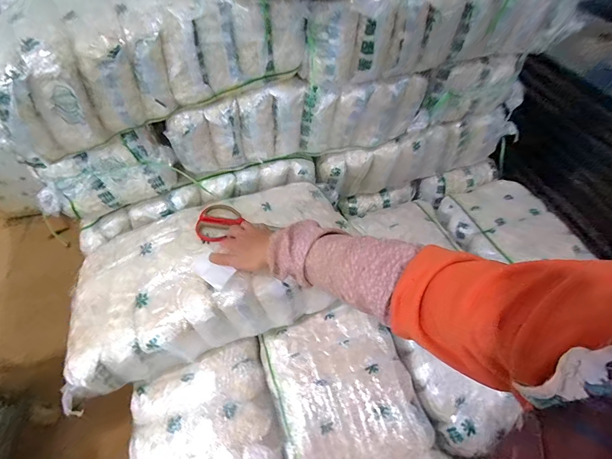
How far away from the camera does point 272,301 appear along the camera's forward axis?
636mm

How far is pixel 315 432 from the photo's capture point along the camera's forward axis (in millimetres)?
626

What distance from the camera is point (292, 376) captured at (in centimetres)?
68.1

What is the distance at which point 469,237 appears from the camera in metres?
0.86

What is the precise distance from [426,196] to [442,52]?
1.350ft

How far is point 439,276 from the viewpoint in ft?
1.15

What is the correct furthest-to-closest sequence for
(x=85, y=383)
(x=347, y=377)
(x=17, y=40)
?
1. (x=347, y=377)
2. (x=85, y=383)
3. (x=17, y=40)

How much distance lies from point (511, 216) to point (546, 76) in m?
0.57

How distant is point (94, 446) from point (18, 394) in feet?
1.00

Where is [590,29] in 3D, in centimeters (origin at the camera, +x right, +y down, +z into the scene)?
(99.1, -69.5, 113.0)

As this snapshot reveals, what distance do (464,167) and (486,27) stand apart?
0.41 metres

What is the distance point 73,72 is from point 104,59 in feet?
0.17

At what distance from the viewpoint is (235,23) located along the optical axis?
1.892 ft

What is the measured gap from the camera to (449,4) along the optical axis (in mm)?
600

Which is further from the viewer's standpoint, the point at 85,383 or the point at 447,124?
the point at 447,124

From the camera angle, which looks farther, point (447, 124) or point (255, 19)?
point (447, 124)

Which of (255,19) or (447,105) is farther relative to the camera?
(447,105)

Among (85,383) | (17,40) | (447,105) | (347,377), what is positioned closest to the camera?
(17,40)

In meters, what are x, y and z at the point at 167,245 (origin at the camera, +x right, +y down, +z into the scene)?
(-0.281, 0.032, 0.655)

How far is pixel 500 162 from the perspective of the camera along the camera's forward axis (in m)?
1.02

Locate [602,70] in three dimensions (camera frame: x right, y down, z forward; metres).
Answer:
(1.010, -0.543, 1.105)

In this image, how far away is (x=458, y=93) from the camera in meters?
0.79

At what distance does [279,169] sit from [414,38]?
39.3 centimetres
